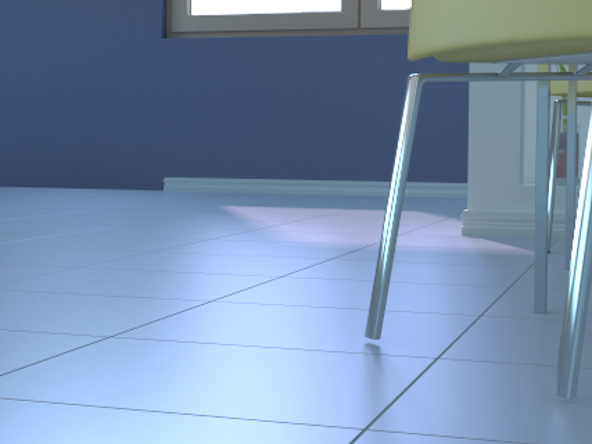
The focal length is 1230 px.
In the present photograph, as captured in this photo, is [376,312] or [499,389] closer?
[499,389]

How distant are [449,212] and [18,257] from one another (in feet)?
6.76

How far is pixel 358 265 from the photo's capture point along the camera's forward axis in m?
2.35

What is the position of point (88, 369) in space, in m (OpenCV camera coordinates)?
(-0.21, 0.15, 1.25)

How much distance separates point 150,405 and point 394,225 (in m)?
0.45

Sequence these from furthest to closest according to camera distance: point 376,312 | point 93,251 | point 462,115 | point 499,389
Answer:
point 462,115
point 93,251
point 376,312
point 499,389

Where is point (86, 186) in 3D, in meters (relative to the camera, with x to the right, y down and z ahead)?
(-1.01, -0.17, 5.86)

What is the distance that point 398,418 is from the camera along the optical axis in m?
1.05

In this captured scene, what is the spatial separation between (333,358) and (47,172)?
4.76 metres

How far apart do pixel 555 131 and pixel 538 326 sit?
113cm

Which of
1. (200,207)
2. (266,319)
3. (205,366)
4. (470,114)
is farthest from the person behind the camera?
(200,207)

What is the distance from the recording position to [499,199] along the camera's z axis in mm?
3144

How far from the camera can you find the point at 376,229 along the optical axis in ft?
10.9

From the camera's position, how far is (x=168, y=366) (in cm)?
127

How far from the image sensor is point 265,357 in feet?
4.39

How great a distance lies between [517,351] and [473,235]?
177 centimetres

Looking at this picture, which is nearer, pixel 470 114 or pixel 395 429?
pixel 395 429

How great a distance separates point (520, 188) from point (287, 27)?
266 centimetres

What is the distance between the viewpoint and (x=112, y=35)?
5782mm

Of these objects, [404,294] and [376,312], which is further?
[404,294]

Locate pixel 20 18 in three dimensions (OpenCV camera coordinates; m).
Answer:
(-1.35, -0.99, 5.91)

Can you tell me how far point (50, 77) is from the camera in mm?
5883

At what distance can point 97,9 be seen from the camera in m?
5.79
